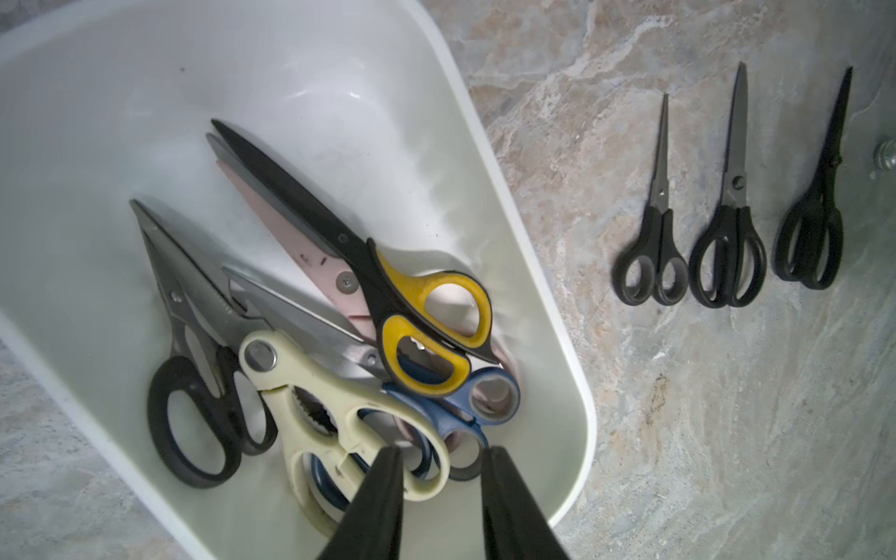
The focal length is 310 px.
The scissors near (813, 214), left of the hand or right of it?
Right.
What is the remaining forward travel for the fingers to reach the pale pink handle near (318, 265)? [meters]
~0.086m.
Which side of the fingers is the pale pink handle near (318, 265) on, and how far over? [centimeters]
6.4cm to the left.
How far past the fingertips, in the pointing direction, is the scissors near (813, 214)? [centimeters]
~19.5cm.
